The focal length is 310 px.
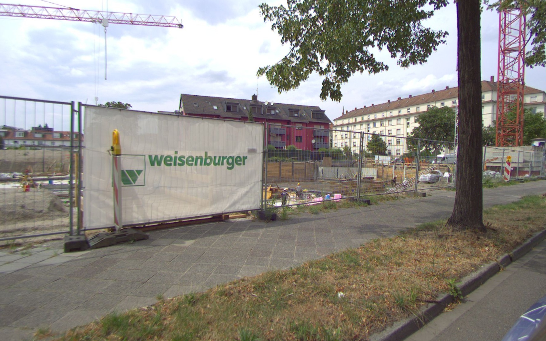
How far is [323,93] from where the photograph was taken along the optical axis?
5751mm

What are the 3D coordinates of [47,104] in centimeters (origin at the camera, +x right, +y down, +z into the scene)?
(-311, -89, 437)

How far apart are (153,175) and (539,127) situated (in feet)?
165

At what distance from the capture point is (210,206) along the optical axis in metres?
5.96

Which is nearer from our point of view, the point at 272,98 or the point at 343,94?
the point at 343,94

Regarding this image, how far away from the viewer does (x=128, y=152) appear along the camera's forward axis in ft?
16.3

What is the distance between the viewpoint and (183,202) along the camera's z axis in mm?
5623

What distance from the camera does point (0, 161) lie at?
4002 millimetres

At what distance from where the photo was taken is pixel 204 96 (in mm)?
66878

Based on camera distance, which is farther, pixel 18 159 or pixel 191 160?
pixel 191 160

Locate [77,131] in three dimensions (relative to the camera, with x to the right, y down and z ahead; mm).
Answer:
(-2791, -544, 4525)

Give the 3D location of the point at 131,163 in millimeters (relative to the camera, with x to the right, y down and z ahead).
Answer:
(-2245, -117, 5041)

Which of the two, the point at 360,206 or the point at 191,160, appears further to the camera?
the point at 360,206

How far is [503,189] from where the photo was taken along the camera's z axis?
13.2 m

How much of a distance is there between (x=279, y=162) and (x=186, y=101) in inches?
975

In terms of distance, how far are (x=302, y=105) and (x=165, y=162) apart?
73.5 meters

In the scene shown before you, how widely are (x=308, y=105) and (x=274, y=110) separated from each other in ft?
40.1

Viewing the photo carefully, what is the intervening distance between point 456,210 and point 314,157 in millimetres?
55024

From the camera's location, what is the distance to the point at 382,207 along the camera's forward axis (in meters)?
8.04

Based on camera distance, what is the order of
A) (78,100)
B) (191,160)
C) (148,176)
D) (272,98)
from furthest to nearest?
(272,98), (191,160), (148,176), (78,100)

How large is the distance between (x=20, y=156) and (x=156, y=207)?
1.95 metres

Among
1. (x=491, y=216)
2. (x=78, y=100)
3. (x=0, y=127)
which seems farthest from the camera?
(x=491, y=216)

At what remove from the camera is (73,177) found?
455cm
